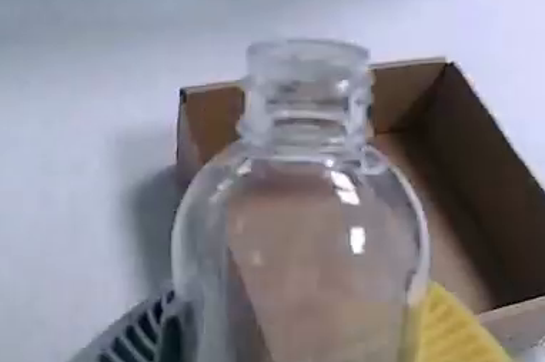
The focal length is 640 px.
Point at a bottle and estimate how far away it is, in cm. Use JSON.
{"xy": [300, 251], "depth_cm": 10.0}
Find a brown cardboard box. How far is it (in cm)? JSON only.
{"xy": [507, 252], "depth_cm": 35.6}
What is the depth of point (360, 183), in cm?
10.4
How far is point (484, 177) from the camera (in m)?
0.370
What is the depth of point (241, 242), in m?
0.101
